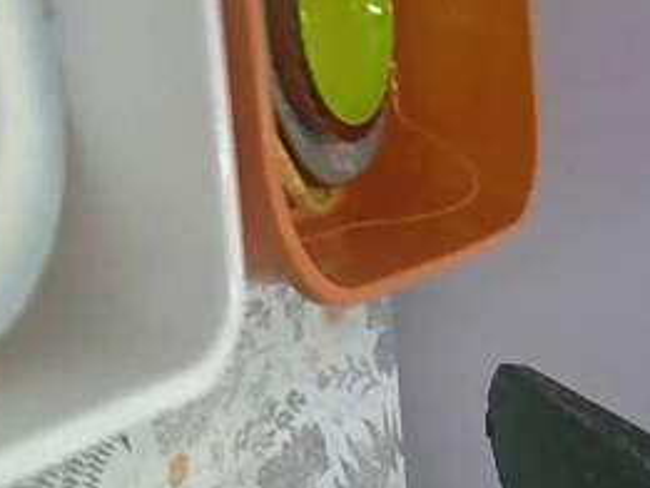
- What's the range from the camera to the spot at 36,352? Give it in cm. Round it. Spell it out.
- thirty-five centimetres
- For the spot at 277,479 and the spot at 591,434, whose distance to the camera is larger?
- the spot at 277,479
- Depth to the spot at 499,110, please. Give it in cm. Round it. Spell it out.
- seventy-three centimetres
- Please report the distance between the lens and the spot at 242,202. Give it in cm. Round it. Spell it out.
- forty-one centimetres
- What's the depth to the spot at 334,412? Give it in cm. Round it. Spell it out.
- eighty centimetres
- Give me the range from the camera to the spot at 210,83. Give it in cm. Round it. Spell it out.
- thirty-six centimetres
- how far is it the spot at 210,83 to the spot at 334,412
Give it in cm. Round it. Spell it out.
- forty-eight centimetres
